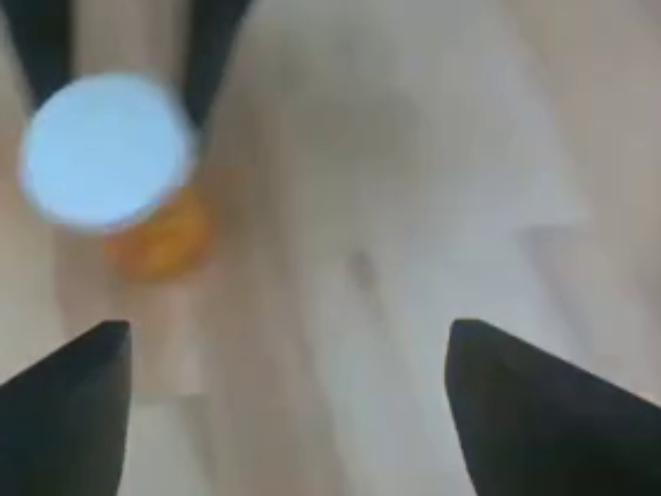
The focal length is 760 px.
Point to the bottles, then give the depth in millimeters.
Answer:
(114, 158), 197 millimeters

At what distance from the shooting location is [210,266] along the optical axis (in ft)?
0.837

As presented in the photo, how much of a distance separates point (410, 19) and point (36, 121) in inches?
5.76

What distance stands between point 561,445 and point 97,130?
15.4 cm

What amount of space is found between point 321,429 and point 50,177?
11.0 centimetres

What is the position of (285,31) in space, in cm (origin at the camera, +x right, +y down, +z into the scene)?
(-1.7, -8.1, 28.5)

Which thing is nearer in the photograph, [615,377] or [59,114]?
[59,114]

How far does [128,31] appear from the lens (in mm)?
289

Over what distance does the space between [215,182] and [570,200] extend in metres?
0.117

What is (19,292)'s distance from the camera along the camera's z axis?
0.254 metres

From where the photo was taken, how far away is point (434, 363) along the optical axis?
0.243 metres

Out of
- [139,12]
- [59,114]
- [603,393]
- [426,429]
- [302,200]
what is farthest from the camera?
[139,12]

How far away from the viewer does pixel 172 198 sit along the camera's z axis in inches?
8.15

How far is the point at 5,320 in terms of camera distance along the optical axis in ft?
0.821

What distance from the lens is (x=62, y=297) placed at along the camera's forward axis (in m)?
0.253

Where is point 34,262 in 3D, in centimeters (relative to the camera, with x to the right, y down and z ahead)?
(-10.4, 0.5, 25.7)

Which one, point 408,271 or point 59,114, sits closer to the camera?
point 59,114

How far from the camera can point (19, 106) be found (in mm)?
279
